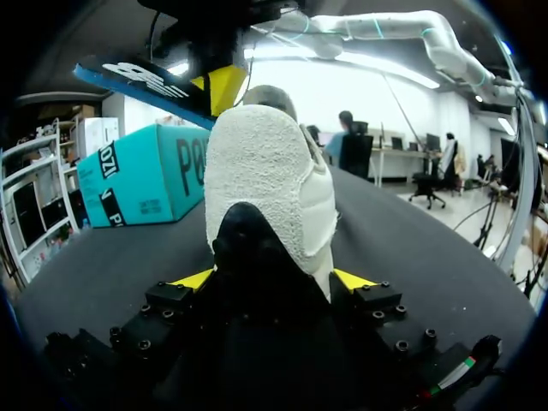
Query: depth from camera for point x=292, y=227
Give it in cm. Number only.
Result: 7.8
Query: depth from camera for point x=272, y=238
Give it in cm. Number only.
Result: 7.5
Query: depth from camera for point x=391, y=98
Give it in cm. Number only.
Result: 256.9
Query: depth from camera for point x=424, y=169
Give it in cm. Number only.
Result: 254.4
